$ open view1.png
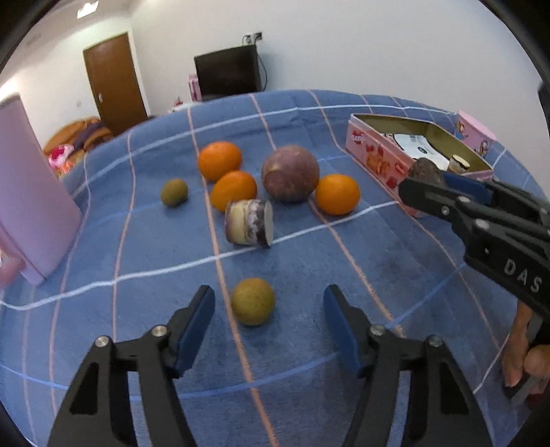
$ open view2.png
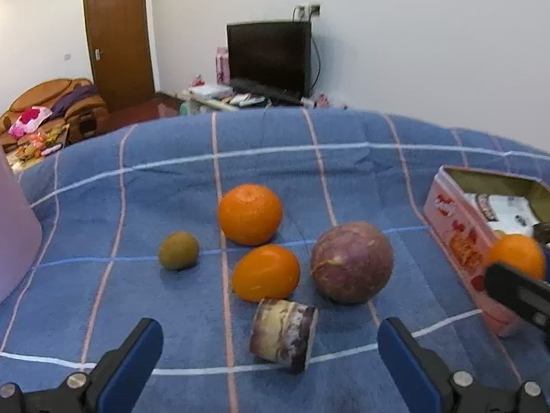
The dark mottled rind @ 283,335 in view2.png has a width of 3 centimeters.
